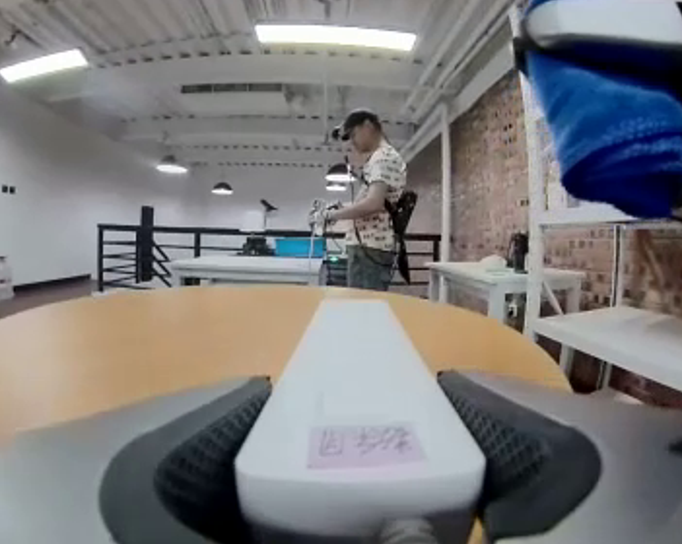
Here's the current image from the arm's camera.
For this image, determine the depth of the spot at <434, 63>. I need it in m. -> 2.249 m
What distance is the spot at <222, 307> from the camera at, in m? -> 0.683 m
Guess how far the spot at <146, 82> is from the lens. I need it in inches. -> 95.3 in
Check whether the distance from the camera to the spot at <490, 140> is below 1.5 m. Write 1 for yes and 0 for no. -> 0
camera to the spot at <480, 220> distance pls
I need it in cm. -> 266.3 cm
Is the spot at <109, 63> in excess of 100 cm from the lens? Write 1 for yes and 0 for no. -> 1
